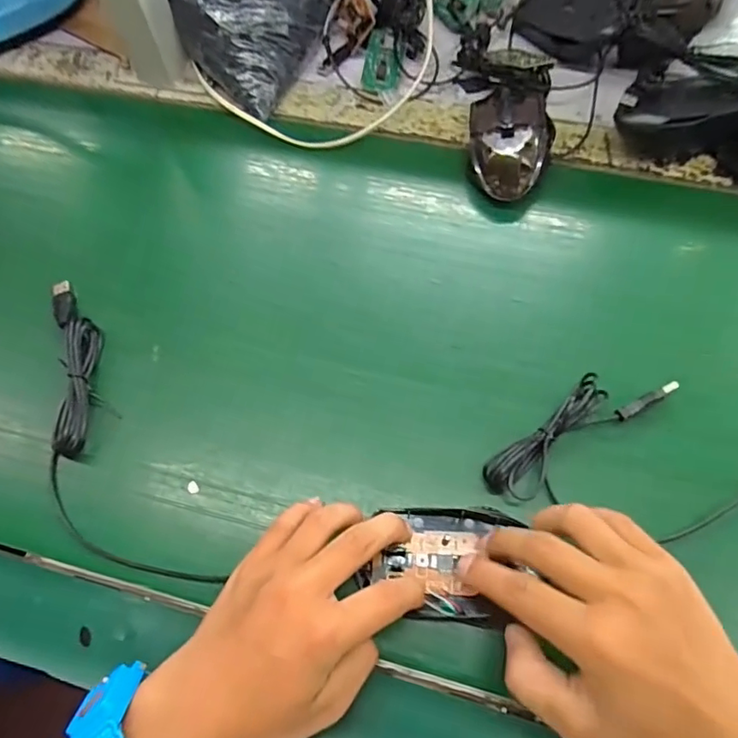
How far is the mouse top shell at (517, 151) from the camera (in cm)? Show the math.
Edges: (507, 86), (507, 203)
Actual size ≈ 9.6 cm
Size in the image = 203 - 86 = 117 px
Focal length ≈ 530 px
Depth = focal length · actual size / size in the image = 530 · 9.6 / 117 = 43.5 cm
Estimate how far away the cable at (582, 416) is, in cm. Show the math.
Edges: (485, 486), (678, 382)
Actual size ≈ 14.1 cm
Size in the image = √((678 - 485)² + (486 - 382)²) = 219 px
Depth = focal length · actual size / size in the image = 530 · 14.1 / 219 = 34.1 cm
